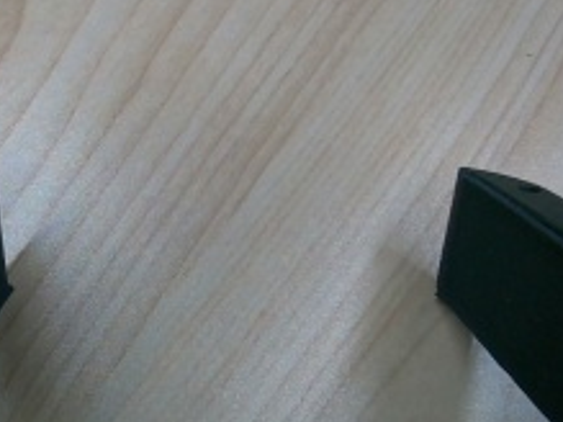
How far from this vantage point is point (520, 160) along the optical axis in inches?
4.96

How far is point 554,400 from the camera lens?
0.255 feet

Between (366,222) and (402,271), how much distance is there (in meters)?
0.011

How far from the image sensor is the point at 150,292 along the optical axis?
100 millimetres

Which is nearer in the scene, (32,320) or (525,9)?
(32,320)

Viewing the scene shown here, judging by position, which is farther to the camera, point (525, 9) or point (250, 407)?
point (525, 9)

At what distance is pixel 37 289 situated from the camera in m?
0.097

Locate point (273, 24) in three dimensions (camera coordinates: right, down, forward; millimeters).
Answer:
(-2, -44, 132)

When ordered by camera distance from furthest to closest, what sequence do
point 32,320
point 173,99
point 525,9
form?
1. point 525,9
2. point 173,99
3. point 32,320

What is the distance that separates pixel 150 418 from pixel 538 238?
6.4cm

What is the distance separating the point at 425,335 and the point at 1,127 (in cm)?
9.3

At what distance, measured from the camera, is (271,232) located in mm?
109

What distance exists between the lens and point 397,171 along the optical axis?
12.0 centimetres

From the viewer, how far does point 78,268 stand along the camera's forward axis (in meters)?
0.099

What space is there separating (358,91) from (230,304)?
2.22 inches

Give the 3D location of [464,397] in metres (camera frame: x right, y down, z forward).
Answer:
(0.030, 0.032, 0.103)

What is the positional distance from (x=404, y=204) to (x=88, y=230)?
0.205ft

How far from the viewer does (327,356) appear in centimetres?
10.1

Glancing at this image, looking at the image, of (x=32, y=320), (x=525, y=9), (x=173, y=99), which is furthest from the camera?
(x=525, y=9)

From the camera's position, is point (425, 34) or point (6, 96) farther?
point (425, 34)

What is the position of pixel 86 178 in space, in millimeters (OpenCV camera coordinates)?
(-39, -6, 107)

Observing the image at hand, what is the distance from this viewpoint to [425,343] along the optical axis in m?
0.106

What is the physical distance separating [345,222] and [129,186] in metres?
0.043
